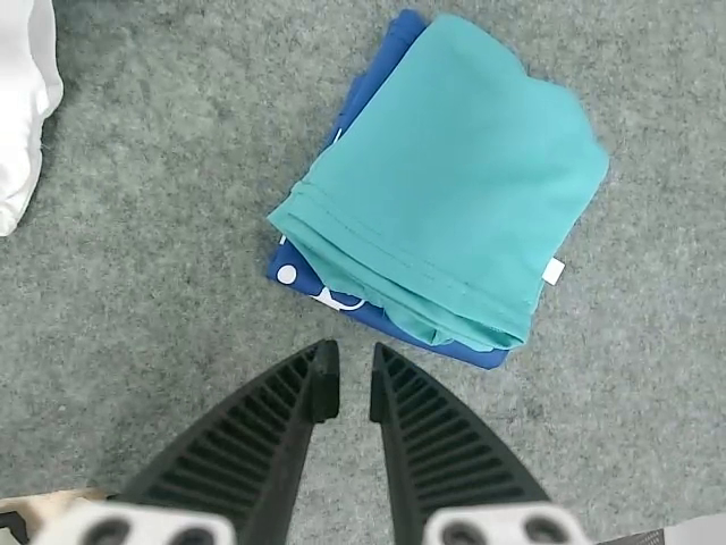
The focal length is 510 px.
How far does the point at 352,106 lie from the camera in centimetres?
28.0

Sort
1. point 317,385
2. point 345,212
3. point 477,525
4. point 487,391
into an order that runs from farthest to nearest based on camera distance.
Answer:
point 487,391 > point 345,212 > point 317,385 > point 477,525

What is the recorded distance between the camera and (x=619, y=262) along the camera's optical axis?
1.181 feet

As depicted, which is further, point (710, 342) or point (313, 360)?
point (710, 342)

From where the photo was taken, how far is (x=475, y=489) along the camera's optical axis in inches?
3.27

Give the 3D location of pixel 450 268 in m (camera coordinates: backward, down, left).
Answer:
(-0.269, 0.000, -0.048)

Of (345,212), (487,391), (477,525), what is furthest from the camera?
(487,391)

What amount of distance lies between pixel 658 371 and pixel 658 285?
0.062 meters

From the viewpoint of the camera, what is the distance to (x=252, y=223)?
0.282 metres

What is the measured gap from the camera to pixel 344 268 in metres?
0.257

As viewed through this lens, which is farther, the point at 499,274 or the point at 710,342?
the point at 710,342

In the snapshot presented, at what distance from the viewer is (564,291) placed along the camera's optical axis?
1.143ft

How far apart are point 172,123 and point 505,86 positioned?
18.0 cm

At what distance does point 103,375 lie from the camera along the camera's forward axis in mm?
262

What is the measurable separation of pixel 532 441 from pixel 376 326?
0.142 metres

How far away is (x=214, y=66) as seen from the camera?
0.274 m

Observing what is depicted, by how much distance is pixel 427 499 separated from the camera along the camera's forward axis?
82 millimetres

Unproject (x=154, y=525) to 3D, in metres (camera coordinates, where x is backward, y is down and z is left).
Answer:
(-0.072, 0.036, 0.028)

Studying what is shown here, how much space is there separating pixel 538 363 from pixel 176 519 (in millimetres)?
309

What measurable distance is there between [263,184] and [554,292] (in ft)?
0.669

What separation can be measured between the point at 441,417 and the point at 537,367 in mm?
264

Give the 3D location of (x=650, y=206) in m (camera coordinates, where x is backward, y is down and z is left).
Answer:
(-0.366, -0.044, -0.206)

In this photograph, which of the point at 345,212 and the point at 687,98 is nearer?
the point at 345,212
